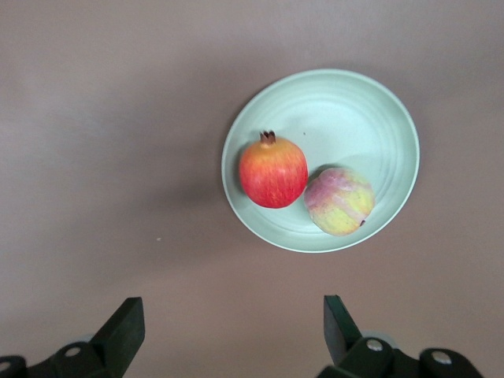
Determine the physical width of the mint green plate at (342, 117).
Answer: around 0.226 m
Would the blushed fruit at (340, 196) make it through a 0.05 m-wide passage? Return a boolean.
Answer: false
